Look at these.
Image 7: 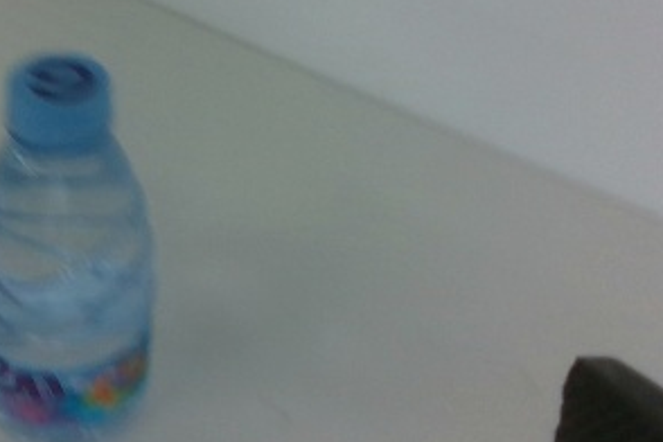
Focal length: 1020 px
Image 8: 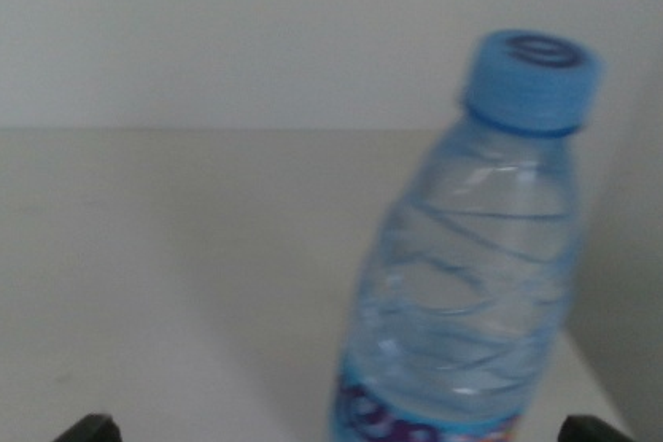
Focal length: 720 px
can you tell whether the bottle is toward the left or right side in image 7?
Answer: left
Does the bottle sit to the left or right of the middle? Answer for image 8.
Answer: right
